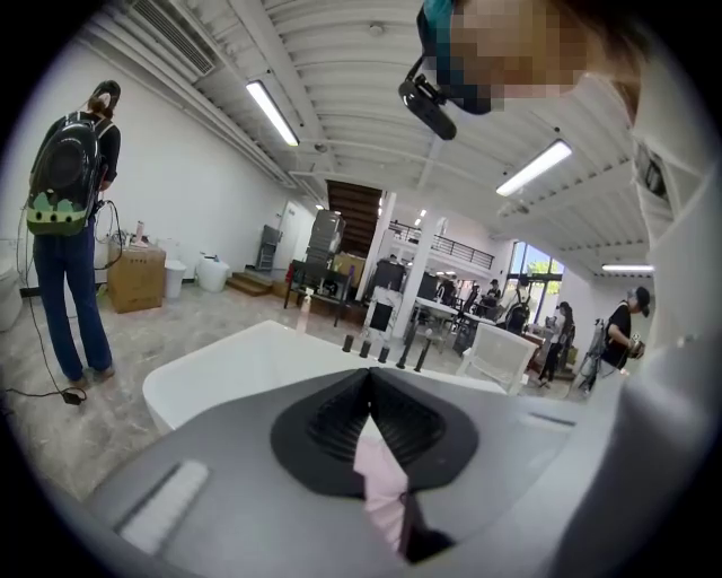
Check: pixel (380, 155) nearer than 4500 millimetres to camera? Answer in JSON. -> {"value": true}
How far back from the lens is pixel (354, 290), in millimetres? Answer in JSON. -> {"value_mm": 3426}
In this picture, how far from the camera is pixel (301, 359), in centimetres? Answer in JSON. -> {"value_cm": 72.2}
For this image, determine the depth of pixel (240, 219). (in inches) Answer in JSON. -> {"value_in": 111.9}
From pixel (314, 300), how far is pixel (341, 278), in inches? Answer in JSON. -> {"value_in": 31.6}
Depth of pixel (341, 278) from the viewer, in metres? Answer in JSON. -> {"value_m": 2.620}
